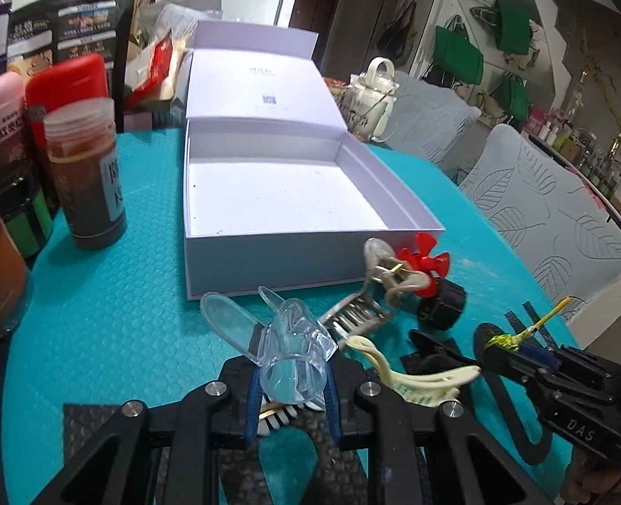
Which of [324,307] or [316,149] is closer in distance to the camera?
[324,307]

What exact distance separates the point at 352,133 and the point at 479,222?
0.966 ft

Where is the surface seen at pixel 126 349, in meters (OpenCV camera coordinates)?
(-0.117, 0.061, 0.140)

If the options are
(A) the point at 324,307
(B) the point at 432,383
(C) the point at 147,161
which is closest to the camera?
(B) the point at 432,383

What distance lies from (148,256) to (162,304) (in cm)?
5.0

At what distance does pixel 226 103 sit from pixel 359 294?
0.952 ft

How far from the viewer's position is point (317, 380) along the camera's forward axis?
8.3 centimetres

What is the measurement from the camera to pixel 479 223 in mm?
411

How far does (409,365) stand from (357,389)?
0.134m

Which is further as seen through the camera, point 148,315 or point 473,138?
point 473,138

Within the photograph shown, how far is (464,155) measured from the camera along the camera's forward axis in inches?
71.16

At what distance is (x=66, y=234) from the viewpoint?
0.609 feet

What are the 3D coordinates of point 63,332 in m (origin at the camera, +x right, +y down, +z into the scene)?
(-0.170, 0.054, 0.128)

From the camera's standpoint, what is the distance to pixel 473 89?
5.665 ft

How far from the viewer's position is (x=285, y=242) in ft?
0.577

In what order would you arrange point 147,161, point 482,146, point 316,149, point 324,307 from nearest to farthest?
point 324,307, point 147,161, point 316,149, point 482,146

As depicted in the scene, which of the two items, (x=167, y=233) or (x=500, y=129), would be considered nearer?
(x=167, y=233)

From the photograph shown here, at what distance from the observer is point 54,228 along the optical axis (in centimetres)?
18.5

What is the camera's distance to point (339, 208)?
317 mm

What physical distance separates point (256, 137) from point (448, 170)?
195.1 cm

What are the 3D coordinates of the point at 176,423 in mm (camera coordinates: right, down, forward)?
(-35, 46, 58)

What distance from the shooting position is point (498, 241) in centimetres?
38.7

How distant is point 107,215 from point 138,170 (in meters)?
0.130
